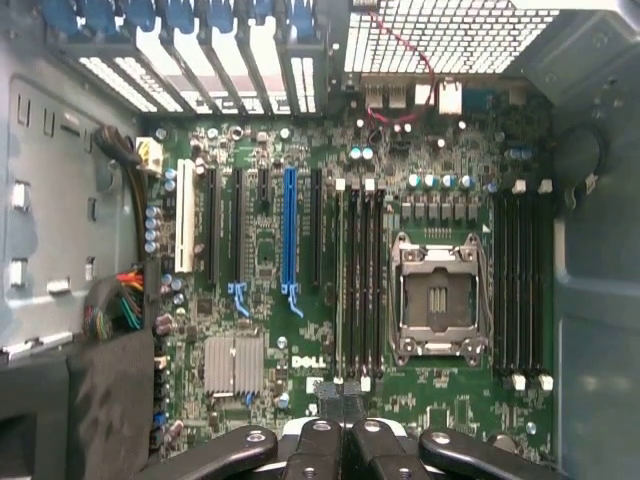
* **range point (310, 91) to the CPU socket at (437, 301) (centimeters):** 18.3
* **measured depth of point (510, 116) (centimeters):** 31.5
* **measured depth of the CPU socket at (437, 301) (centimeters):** 30.8
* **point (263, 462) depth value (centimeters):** 8.2
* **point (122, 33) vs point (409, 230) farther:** point (409, 230)
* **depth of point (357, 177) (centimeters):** 31.3
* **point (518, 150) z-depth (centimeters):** 30.8
